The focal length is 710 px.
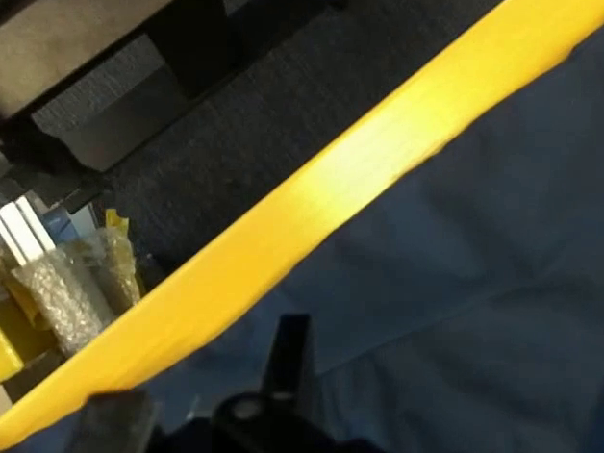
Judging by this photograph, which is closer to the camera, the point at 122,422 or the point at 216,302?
the point at 122,422

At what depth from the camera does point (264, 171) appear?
1131 millimetres

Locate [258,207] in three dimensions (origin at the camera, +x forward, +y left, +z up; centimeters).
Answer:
(34.4, 2.0, 0.9)

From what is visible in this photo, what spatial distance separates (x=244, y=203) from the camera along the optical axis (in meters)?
1.13

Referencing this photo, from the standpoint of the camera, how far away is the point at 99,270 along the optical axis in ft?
2.50

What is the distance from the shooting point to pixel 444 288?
0.34 metres

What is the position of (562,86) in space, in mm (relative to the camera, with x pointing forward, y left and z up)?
(344, -130, 70)

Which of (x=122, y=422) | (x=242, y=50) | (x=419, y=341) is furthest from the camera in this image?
(x=242, y=50)

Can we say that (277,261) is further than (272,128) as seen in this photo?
No

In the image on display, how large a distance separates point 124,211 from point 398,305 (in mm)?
841

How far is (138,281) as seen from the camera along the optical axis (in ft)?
2.53

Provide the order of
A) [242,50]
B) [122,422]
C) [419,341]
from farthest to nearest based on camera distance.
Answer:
[242,50], [419,341], [122,422]

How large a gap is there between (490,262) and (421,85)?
9.4 cm

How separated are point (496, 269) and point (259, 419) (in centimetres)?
25.1

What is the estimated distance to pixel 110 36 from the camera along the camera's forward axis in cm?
33.9

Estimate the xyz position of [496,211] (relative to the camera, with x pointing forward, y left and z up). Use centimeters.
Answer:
(34.1, -9.6, 0.8)

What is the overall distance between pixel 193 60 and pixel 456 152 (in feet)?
1.87

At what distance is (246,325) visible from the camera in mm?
337

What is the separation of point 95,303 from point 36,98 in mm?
433

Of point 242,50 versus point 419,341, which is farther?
point 242,50

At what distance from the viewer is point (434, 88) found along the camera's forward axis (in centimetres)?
34.6

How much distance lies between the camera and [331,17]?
3.708 feet

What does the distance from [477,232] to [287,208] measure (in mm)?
94
